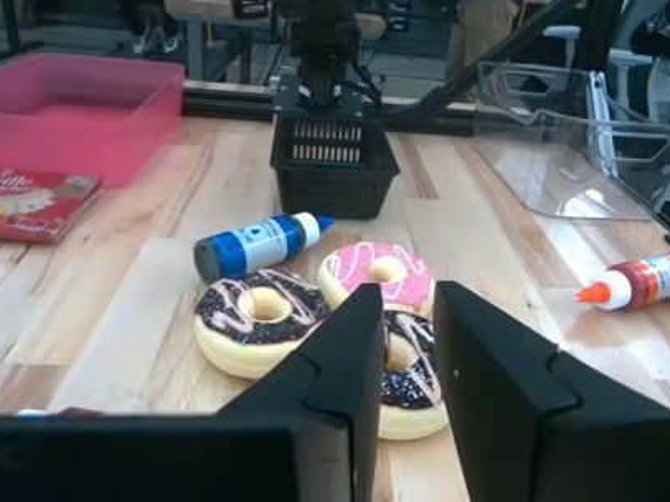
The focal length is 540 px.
If the next step is grabbing the blue-capped bottle at column 256, row 246, which way, right or left in the camera image, should the gripper head?
left
Is the list [the blue-capped bottle at column 256, row 246, the red candy-colour bottle at column 642, row 281] already sorted by image x from smallest to largest, with x growing rightward?
yes
